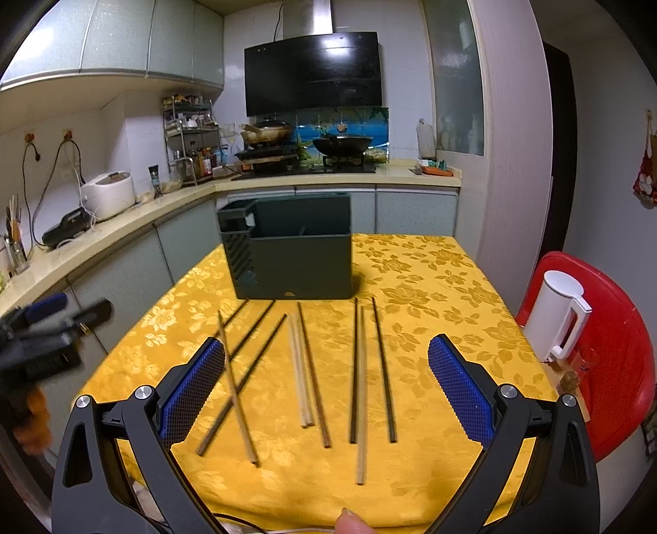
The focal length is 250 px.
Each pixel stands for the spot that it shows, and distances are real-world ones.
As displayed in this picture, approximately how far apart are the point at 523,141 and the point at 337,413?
3.227 feet

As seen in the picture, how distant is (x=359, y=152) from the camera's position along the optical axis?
1.23m

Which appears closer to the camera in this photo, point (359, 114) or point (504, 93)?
point (504, 93)

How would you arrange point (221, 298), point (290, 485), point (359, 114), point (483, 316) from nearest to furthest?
point (290, 485), point (483, 316), point (221, 298), point (359, 114)

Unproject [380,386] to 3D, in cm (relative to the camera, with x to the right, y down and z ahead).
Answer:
(6.2, 13.4, 26.4)

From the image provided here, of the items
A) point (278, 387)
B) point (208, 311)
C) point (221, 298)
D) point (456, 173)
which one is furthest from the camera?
point (456, 173)

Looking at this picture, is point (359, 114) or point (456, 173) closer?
point (456, 173)

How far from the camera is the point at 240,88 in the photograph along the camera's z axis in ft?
4.46

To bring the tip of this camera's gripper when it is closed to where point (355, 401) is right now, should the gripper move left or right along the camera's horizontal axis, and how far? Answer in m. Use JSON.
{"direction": "right", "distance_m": 0.031}

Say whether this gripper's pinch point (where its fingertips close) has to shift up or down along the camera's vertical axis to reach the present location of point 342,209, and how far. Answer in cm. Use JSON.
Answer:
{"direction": "up", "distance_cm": 13.2}

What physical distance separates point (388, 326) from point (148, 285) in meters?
0.86

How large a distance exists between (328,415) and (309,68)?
1.64 metres

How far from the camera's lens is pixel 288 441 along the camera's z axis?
207 mm

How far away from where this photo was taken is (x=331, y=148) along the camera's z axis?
1163 mm

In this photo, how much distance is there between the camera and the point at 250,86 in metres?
1.24

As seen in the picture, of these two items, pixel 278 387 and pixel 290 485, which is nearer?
pixel 290 485

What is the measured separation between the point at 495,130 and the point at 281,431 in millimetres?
973

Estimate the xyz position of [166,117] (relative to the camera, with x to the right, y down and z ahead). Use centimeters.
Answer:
(-94.9, -90.9, 108.3)

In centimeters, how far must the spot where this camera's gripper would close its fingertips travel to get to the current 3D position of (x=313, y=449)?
15.3

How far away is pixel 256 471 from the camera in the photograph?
0.574ft

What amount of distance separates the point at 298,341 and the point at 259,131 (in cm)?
120.8

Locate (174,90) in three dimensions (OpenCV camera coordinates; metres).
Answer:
(-0.921, -1.087, 1.036)

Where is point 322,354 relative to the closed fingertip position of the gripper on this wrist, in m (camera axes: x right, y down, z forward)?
(-0.006, 0.073, 0.187)

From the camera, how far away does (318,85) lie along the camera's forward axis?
3.964ft

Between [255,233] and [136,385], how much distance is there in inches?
11.92

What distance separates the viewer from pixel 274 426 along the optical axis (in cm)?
22.3

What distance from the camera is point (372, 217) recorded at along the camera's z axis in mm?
1124
